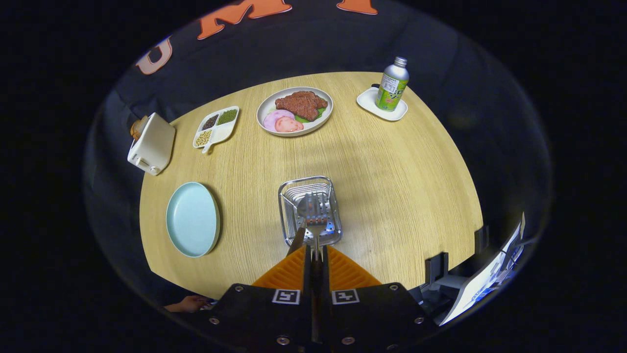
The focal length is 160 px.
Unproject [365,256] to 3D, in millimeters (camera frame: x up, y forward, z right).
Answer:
(-158, 265, 89)

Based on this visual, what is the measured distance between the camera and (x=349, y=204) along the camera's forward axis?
305 mm

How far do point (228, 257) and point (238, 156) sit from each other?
28.5 cm

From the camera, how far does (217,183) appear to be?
351 millimetres

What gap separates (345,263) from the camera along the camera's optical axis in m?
0.11

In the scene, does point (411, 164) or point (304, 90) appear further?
point (304, 90)

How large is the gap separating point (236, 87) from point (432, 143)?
2.592ft

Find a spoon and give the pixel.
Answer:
(300,231)

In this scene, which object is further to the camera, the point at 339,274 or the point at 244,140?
the point at 244,140

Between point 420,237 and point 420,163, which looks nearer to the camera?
point 420,237

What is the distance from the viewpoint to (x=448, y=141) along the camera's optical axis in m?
0.34

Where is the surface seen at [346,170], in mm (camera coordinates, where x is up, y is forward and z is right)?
(29, 332, 60)

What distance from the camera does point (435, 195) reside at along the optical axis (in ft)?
0.96

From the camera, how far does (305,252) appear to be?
0.402 ft

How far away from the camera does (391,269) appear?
24.8 centimetres

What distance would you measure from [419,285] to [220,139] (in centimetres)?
66.7

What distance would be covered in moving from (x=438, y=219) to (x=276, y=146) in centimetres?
42.7

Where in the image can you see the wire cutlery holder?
[310,210]

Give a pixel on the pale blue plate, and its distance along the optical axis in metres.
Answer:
(192, 219), 0.310 metres

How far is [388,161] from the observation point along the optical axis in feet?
1.09
